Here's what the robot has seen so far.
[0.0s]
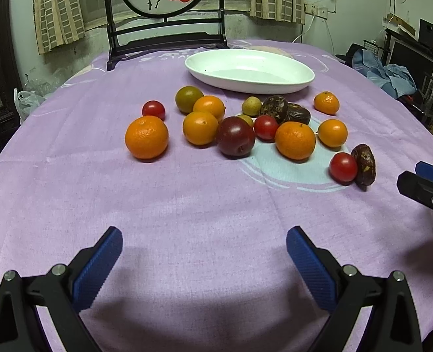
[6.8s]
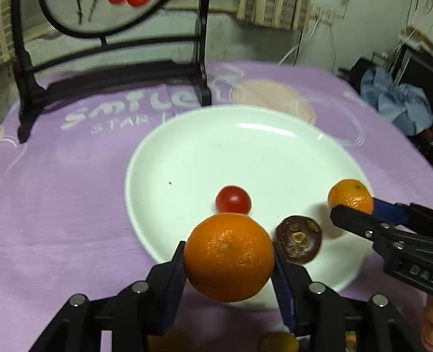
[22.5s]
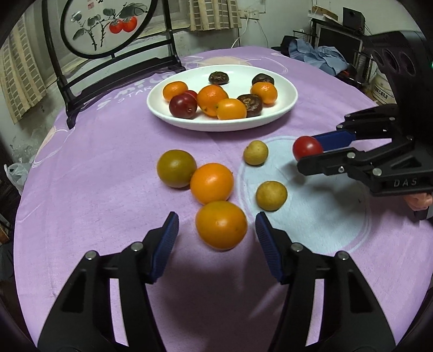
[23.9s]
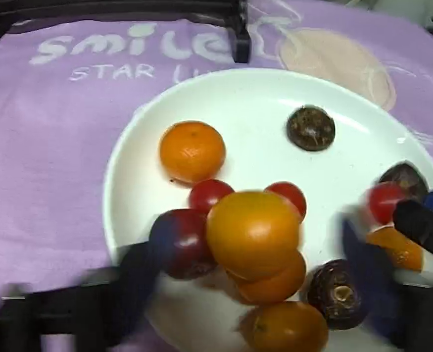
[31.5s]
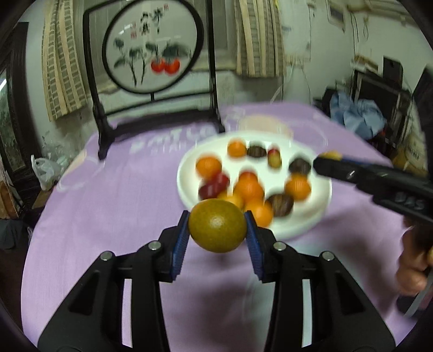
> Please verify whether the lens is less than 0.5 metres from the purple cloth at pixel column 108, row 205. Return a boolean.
true
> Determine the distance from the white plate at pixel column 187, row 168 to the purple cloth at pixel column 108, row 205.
0.16 metres
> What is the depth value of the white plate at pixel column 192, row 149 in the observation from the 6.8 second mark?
0.25 metres
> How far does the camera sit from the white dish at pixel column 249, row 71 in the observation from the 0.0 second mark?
0.38 metres
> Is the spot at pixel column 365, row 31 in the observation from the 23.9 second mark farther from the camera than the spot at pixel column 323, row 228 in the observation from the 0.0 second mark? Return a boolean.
true
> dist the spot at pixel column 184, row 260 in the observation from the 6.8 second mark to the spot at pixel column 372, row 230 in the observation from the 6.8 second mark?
0.12 metres
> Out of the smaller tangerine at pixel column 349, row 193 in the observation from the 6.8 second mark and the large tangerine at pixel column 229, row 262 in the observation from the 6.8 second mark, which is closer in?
the large tangerine
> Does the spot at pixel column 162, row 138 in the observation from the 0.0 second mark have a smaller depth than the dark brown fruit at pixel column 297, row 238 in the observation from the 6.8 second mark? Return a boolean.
false
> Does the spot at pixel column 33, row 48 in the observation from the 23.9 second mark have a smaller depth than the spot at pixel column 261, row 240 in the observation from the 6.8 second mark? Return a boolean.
false
